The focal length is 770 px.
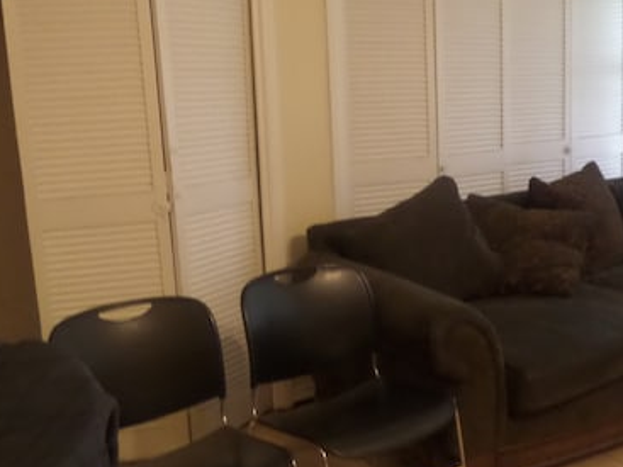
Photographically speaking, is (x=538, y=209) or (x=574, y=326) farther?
(x=538, y=209)

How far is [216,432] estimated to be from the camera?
228 centimetres

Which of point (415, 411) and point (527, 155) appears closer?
point (415, 411)

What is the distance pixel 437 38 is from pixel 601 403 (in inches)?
72.6

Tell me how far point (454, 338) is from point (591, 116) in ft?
7.70

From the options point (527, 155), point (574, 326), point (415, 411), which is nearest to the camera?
point (415, 411)

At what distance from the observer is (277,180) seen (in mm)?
3282

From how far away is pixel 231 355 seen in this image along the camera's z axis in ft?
10.5

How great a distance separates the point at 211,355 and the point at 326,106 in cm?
146

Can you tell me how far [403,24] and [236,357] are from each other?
1.67 m

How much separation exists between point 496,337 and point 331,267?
0.58 metres

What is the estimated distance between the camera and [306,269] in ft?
8.17

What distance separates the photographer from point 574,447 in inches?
106

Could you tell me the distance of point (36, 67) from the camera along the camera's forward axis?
2748 mm

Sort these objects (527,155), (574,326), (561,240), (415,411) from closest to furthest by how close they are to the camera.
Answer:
1. (415,411)
2. (574,326)
3. (561,240)
4. (527,155)

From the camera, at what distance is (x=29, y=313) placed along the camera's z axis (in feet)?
11.8

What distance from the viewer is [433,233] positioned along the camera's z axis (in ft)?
10.2

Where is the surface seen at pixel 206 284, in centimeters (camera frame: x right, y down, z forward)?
(-41, 20, 311)

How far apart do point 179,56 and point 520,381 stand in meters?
1.70

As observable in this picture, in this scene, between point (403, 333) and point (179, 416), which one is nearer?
point (403, 333)

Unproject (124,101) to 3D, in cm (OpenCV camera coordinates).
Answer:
(-67, -48, 285)

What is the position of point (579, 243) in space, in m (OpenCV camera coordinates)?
(1.18, 0.05, 3.27)

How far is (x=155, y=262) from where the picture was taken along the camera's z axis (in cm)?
298
